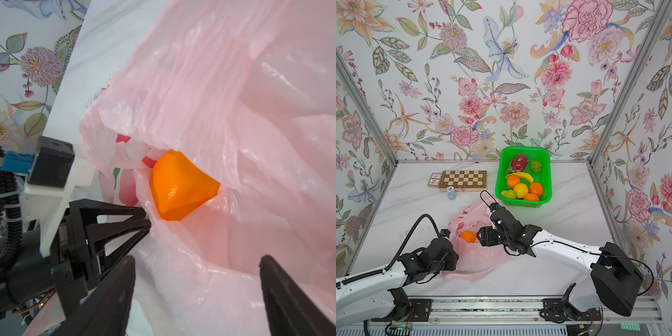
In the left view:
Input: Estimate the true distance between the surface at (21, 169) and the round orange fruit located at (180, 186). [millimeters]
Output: about 128 mm
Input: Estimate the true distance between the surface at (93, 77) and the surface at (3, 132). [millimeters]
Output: about 291 mm
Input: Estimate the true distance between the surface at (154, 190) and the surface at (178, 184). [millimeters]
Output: about 39 mm
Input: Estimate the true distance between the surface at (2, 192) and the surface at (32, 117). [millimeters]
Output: about 477 mm
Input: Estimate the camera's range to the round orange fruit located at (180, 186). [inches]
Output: about 7.3 in
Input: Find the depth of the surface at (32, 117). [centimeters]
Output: about 56.0 cm
